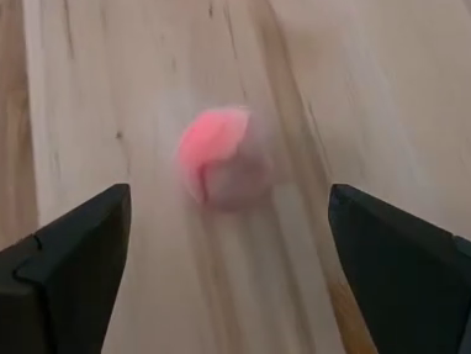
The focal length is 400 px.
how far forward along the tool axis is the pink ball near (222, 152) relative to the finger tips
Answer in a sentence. Along the tool axis, the pink ball near (222, 152) sits beyond the tool tip by 0.6 centimeters.
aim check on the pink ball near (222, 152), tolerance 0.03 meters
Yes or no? yes
